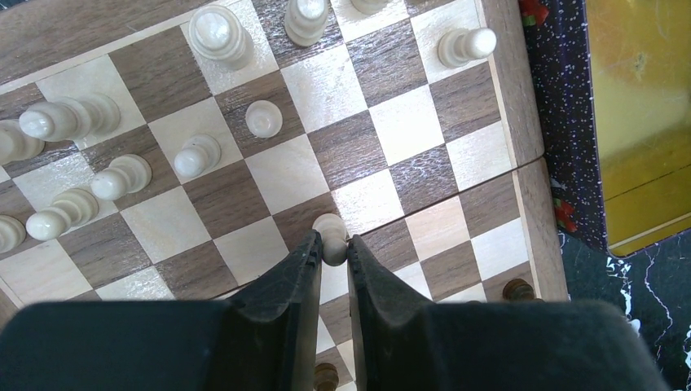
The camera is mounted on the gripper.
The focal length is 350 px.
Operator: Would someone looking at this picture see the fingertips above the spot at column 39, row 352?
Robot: Yes.
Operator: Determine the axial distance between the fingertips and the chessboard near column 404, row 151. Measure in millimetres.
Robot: About 45 mm along the axis.
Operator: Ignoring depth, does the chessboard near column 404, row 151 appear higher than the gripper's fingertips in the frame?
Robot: Yes.
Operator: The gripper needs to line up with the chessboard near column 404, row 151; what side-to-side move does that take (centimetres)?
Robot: Roughly 3.4 cm right for the chessboard near column 404, row 151.
